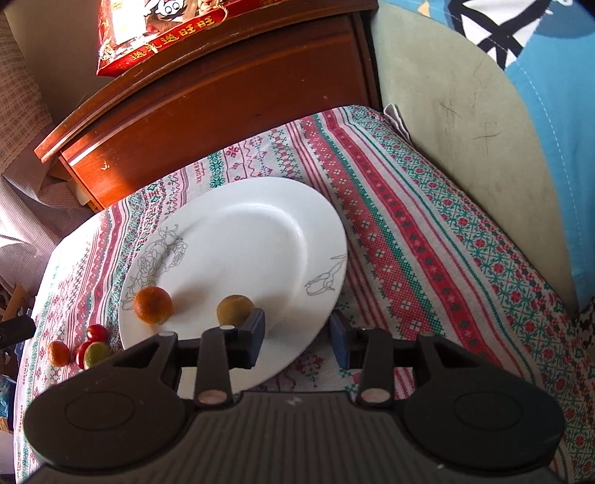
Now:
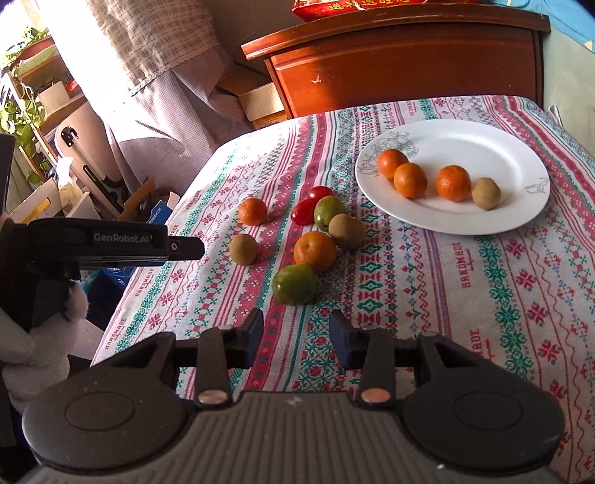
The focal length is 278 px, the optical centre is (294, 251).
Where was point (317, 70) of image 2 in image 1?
[102, 156]
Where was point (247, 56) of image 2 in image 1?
[41, 160]
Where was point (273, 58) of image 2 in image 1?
[64, 154]
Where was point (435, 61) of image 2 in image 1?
[217, 103]
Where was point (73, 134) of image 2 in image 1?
out of view
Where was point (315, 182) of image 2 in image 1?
[99, 310]
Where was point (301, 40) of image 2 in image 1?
[75, 132]
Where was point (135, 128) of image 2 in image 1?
out of view
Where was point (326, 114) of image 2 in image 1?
[120, 202]
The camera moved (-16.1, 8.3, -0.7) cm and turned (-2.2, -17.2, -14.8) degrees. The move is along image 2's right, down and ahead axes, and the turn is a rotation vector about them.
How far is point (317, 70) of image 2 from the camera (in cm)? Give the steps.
In image 1: (102, 156)
Lens distortion: too large to triangulate
Depth ≈ 36.4 cm
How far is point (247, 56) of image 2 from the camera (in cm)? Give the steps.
In image 1: (41, 160)
Lens distortion: too large to triangulate
Depth ≈ 35.8 cm
